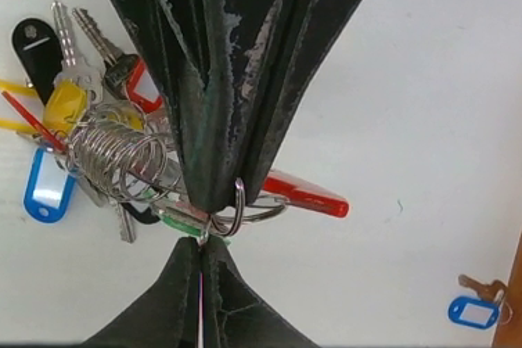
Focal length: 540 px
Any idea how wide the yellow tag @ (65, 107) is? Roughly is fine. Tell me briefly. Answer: Somewhere near 2 centimeters.
